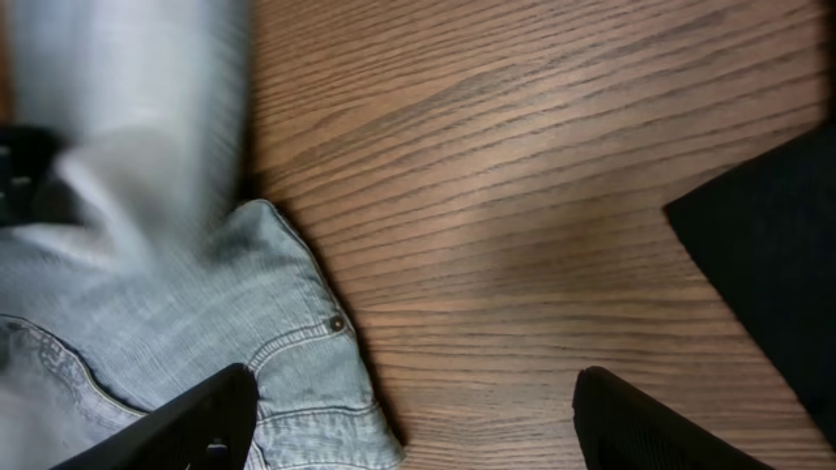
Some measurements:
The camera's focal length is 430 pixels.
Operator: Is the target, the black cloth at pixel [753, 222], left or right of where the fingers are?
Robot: Right, that's it.
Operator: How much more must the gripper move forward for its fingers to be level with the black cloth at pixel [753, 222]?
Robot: Looks like 0.104 metres.
